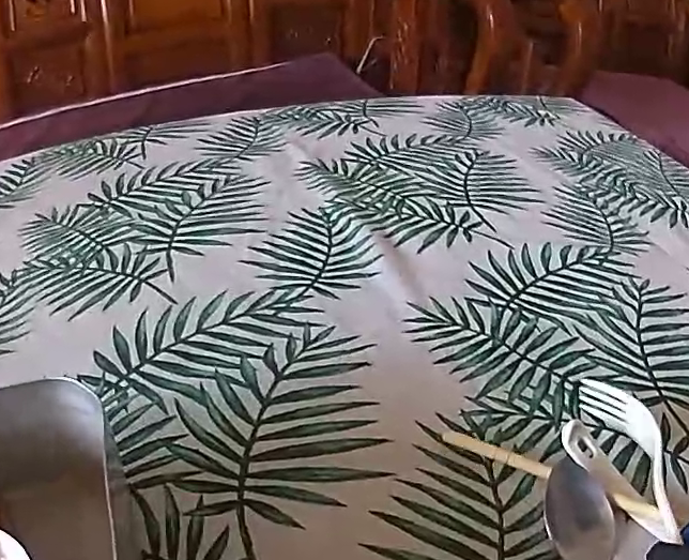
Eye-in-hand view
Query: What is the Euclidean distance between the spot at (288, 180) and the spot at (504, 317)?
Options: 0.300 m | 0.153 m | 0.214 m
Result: 0.214 m
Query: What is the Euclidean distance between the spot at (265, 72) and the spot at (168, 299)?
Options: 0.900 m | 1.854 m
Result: 0.900 m
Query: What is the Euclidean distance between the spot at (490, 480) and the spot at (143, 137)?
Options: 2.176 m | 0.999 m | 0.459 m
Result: 0.459 m
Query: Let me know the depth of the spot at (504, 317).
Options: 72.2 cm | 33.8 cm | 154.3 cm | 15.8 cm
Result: 33.8 cm
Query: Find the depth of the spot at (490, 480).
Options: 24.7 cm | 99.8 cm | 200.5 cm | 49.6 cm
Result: 24.7 cm
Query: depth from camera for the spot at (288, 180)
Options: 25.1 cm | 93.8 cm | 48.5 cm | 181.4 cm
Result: 48.5 cm
